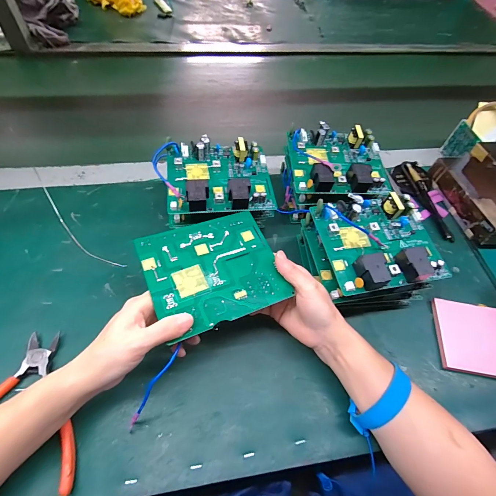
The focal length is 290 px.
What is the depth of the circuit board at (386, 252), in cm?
32.1
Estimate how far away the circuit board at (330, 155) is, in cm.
39.6
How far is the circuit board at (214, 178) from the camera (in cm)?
36.2
